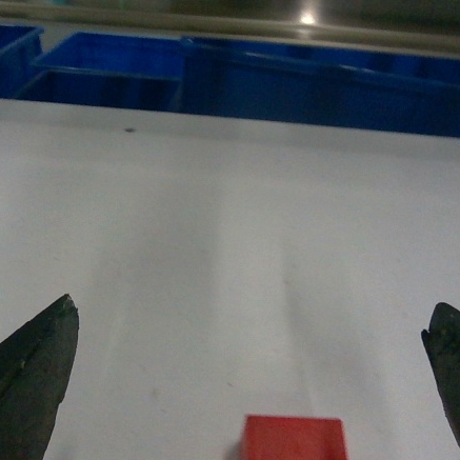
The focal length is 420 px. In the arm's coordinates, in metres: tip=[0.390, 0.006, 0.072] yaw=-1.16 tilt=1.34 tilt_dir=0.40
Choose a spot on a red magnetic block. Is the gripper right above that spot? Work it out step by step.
Red magnetic block: pixel (293, 437)
Going straight down, the gripper lands at: (238, 418)
Gap right in the image ≈ 0.018 m
Gap up in the image ≈ -0.007 m
Image right, in the arm's axes = (cos(yaw), sin(yaw)) = (cos(-1.16), sin(-1.16)) = (0.399, -0.917)
Image up, in the arm's axes = (-sin(yaw), cos(yaw)) = (0.917, 0.399)
Move = gap right · image right + gap up · image up = 0.018 · (0.399, -0.917) + (-0.007) · (0.917, 0.399) = (0.001, -0.019) m
New position = tip + move = (0.390, 0.006) + (0.001, -0.019) = (0.391, -0.013) m
Distance to move = √(0.001² + (-0.019)²) = 0.019 m
Lined up (within 0.02 m)? 0.019 < 0.02, so yes
